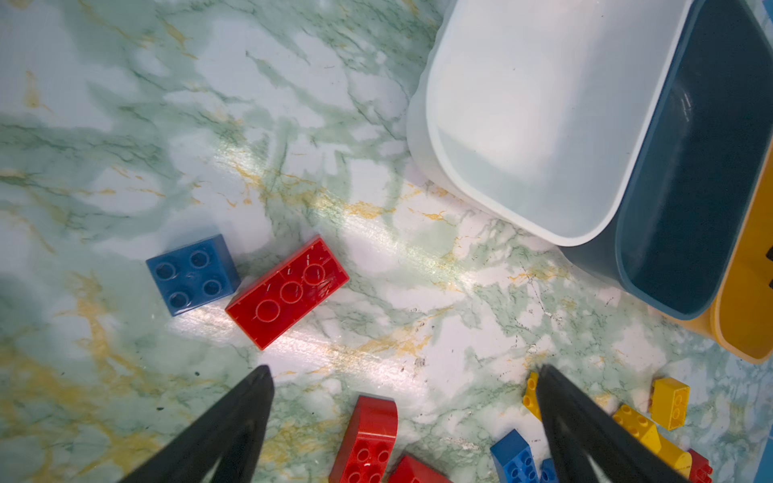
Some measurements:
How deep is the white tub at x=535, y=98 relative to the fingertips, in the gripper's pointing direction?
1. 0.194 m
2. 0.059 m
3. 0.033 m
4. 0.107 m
1.
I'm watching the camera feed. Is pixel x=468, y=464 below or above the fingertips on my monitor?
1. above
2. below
2.
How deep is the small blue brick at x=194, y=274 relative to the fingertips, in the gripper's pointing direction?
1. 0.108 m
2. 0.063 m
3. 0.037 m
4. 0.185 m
2.
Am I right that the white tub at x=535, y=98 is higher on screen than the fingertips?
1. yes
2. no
1.
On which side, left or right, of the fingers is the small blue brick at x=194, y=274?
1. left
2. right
1.
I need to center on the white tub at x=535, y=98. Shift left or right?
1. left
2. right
2.
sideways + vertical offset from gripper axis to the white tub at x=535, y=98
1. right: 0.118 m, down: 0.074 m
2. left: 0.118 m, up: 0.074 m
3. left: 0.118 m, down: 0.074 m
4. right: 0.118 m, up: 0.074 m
4.
